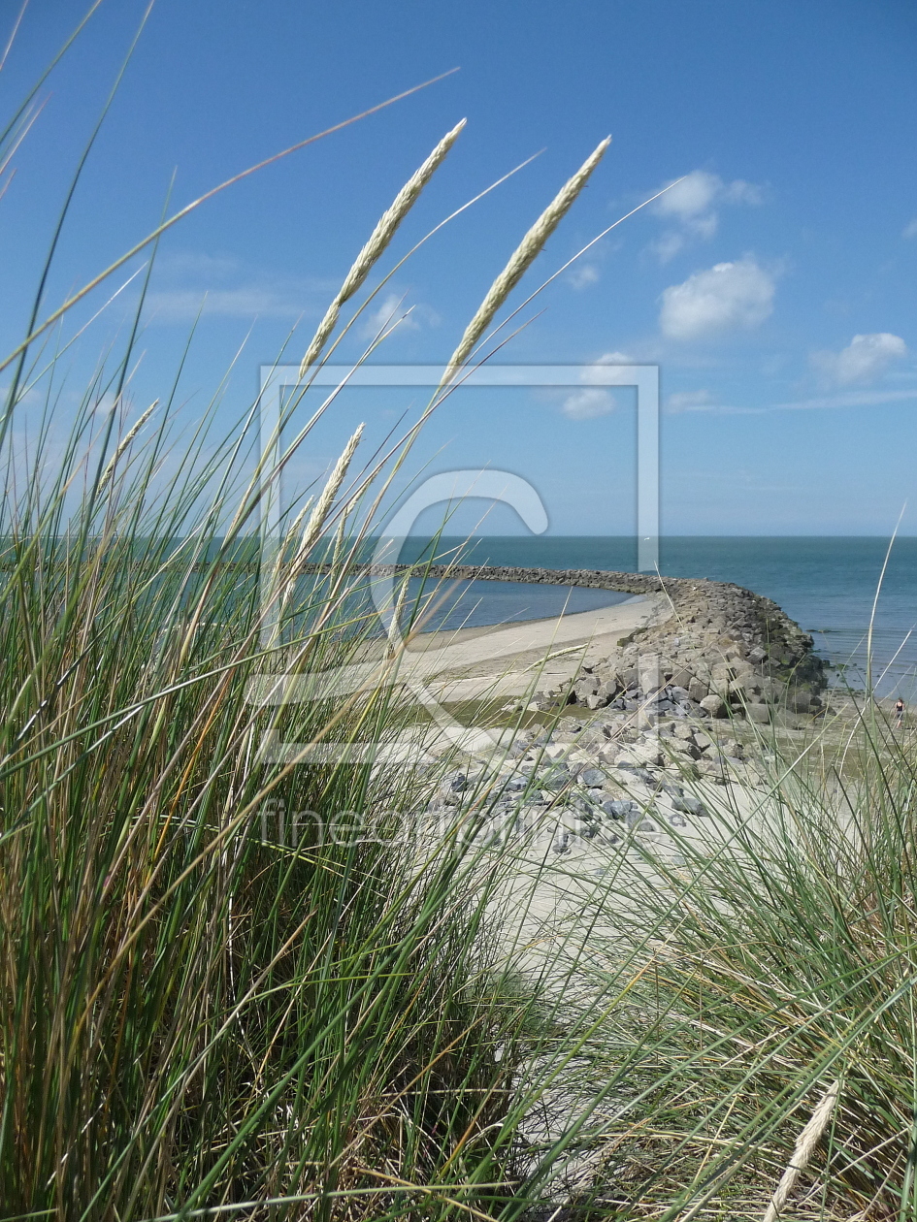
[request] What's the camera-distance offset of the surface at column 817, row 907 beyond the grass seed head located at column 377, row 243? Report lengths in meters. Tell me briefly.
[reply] Just about 0.202 m.
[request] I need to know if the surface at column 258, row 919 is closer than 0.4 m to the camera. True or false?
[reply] false
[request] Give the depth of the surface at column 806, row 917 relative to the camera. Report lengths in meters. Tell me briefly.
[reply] Maybe 0.923 m.
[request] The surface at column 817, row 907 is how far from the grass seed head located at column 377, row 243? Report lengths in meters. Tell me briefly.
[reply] Looks like 0.665 m.
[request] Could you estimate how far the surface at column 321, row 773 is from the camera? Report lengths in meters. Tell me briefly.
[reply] About 0.957 m from the camera.
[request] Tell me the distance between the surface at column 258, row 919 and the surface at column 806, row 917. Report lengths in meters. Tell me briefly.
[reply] Around 0.484 m, point to point.
